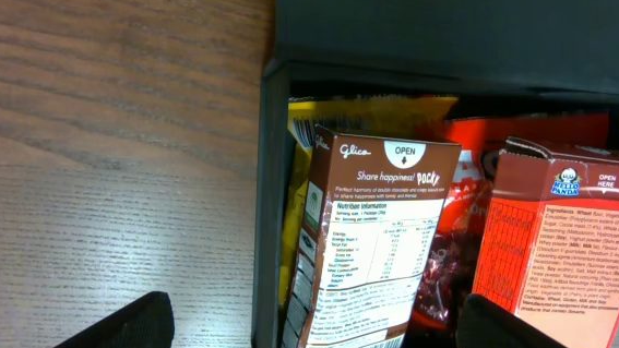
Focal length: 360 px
[INFO] the Hello Panda box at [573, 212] approach depth from fingertips: 7.4cm
[INFO] side offset from the gripper to the Hello Panda box: right: 12.5cm
